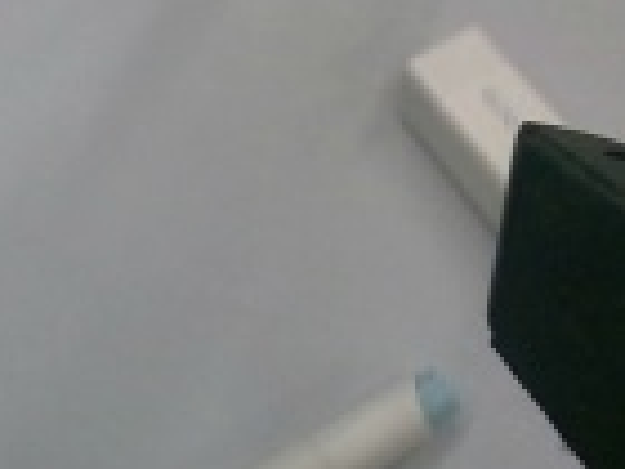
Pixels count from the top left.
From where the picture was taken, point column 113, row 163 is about 22.9cm away.
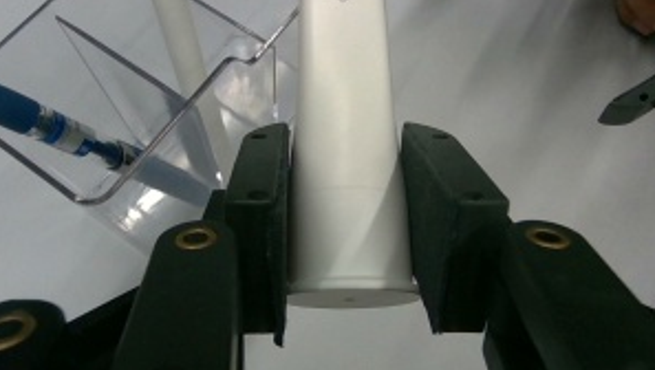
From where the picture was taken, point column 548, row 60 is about 28.5cm away.
